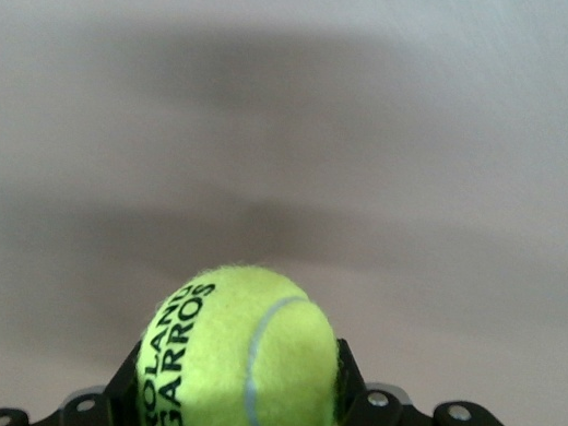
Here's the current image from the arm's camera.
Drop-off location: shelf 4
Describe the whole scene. A fuzzy yellow-green tennis ball with black lettering and a pale curved seam sits between the black jaws of a gripper at the bottom of the view. Behind it is a plain, pale greyish surface with soft, blurry shadows across it.
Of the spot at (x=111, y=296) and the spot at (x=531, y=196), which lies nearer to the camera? spot at (x=531, y=196)
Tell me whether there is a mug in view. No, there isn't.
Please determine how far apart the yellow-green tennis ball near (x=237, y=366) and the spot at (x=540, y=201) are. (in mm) 181
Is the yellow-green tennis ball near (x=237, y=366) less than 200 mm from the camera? yes
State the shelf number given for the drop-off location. The drop-off location is shelf 4.
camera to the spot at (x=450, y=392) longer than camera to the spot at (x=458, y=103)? yes
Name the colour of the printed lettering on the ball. Black
